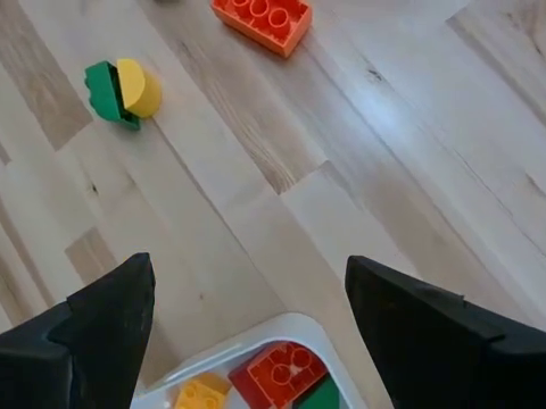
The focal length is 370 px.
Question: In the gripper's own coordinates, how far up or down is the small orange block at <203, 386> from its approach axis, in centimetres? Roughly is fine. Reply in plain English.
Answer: The up/down move of the end effector in its own frame that lines it up with the small orange block at <203, 386> is 16 centimeters down.

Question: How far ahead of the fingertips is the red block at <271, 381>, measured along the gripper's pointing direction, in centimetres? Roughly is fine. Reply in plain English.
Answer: Along the gripper's pointing direction, the red block at <271, 381> lies ahead of the fingertips by 9 centimeters.

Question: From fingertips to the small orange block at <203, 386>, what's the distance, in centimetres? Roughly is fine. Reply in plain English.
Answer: The distance from the fingertips to the small orange block at <203, 386> is 19 centimeters.

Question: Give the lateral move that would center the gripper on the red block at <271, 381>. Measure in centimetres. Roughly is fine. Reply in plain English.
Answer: With respect to the gripper tips, the lateral displacement of the red block at <271, 381> is 2 centimeters to the right.

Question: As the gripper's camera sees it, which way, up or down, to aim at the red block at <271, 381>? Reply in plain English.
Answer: As shown by the wrist cam, the gripper reaches the red block at <271, 381> in aim by moving down.

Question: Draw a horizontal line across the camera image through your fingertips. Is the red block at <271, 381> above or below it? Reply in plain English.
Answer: In the camera image, the red block at <271, 381> is below the fingertips.

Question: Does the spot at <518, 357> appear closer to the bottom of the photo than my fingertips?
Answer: Yes.

